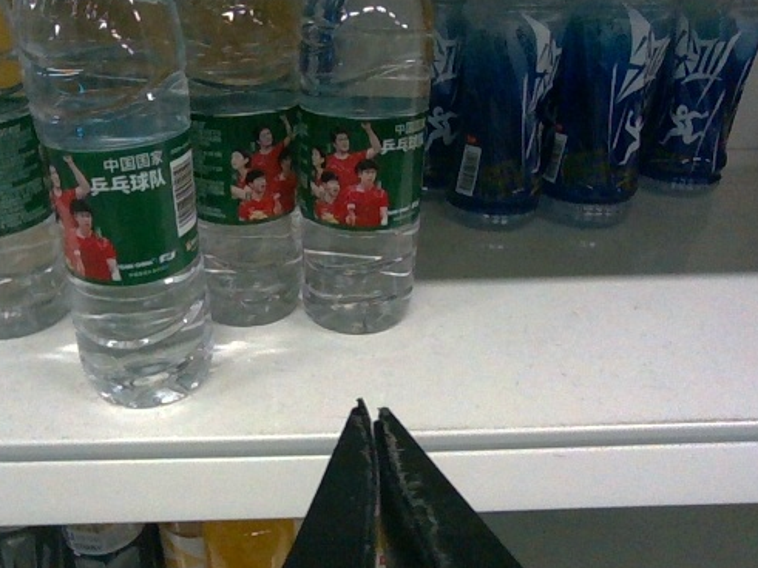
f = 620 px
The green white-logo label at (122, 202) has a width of 5.2 cm.
